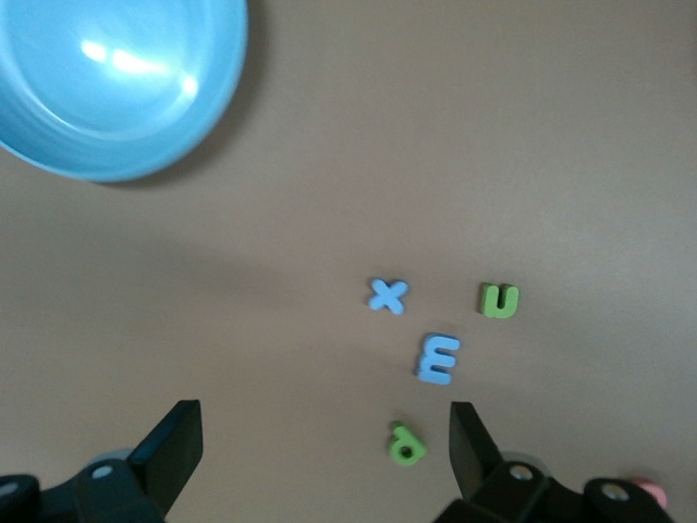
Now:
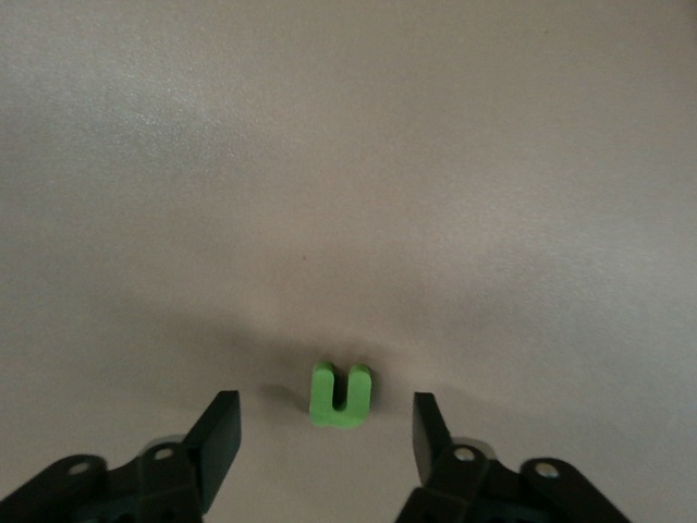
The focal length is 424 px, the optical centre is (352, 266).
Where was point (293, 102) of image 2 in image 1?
[478, 142]
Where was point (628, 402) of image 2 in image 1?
[659, 306]
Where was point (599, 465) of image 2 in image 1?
[641, 343]
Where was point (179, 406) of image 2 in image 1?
[407, 309]
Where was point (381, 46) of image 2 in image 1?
[527, 110]
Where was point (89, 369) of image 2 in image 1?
[361, 288]
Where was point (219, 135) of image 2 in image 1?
[438, 160]
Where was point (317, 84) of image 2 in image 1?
[492, 132]
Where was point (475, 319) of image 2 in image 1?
[572, 259]
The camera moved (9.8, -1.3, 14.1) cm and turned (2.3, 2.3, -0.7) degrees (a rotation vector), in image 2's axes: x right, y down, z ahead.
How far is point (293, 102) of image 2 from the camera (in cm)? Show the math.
Match in image 1: (478, 142)
Lens distortion: small
Without the rotation = (478, 142) rotated by (-2.3, -2.3, 0.7) degrees = (460, 163)
Shift in x = 460 − 293 = 167 px
Pixels from centre = 460 − 352 = 108 px
Depth = (focal length × move right − pixels from centre × move ahead) / shift = (424 × 9.8 − 108 × 14.1) / 167 = (4155.2 − 1522.8) / 167 = 2632.4 / 167 = 15.8 cm
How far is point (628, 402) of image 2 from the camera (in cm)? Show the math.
Match in image 1: (659, 306)
Lens distortion: small
Without the rotation = (659, 306) rotated by (-2.3, -2.3, 0.7) degrees = (635, 325)
Shift in y = 325 − 402 = -77 px
Pixels from centre = 325 − 266 = 59 px
Depth = (focal length × move down − pixels from centre × move ahead) / shift = (424 × (-1.3) − 59 × 14.1) / (-77) = (-551.2 − 831.9) / (-77) = -1383.1 / (-77) = 18.0 cm
